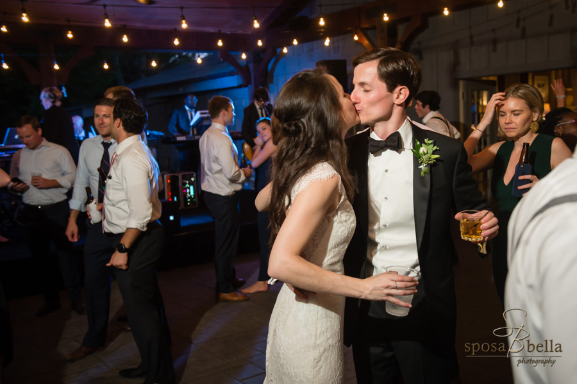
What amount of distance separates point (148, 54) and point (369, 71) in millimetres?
27917

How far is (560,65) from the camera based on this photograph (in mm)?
6852

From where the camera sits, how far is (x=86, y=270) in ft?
11.0

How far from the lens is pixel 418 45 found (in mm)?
8859

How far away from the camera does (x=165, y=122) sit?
1733 centimetres

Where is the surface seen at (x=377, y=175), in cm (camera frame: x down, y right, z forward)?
(-6, 36, 194)

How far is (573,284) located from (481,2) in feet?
26.6

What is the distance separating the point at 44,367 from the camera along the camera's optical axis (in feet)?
10.9

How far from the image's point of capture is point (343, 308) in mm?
1659

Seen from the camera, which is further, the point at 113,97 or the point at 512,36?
the point at 512,36

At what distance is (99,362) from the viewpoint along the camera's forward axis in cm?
338

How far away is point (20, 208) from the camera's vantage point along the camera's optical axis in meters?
7.93

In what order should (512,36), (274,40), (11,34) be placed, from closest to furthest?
(512,36) → (11,34) → (274,40)

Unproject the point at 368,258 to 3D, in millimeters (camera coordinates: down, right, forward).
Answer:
(267, 322, 1930)

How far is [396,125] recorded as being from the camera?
1993mm

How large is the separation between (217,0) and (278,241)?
8824 millimetres

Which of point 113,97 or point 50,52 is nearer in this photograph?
point 113,97

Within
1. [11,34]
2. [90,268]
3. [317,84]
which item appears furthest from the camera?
[11,34]

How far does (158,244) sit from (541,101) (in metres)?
2.39

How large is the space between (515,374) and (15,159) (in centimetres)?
516

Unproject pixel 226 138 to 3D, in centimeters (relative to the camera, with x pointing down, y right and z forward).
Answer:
(-50, -58, 450)

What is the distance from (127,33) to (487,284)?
850 cm
